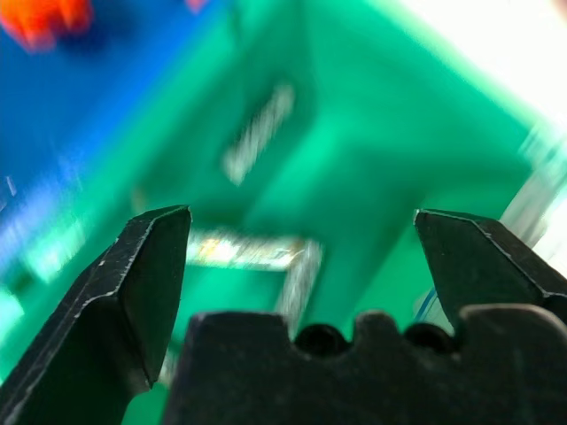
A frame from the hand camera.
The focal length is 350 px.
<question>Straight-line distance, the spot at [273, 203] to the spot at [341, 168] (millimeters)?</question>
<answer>43</answer>
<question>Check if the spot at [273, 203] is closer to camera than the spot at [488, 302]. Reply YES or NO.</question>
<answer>NO</answer>
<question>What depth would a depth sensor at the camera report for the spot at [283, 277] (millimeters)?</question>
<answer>198</answer>
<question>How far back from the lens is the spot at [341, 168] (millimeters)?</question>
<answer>197</answer>
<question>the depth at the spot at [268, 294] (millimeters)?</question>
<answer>192</answer>
